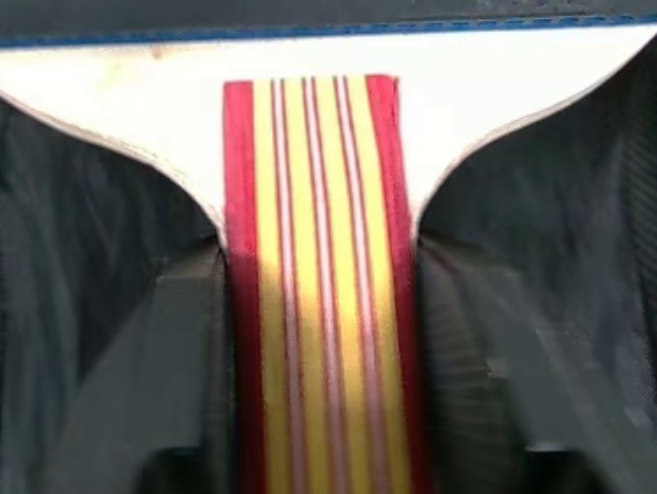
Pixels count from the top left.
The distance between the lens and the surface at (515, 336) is 0.07 meters.
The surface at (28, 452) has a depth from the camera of 0.11 meters.
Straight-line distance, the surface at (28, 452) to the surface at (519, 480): 0.08 meters.
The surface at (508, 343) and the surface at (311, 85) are 0.05 meters apart.
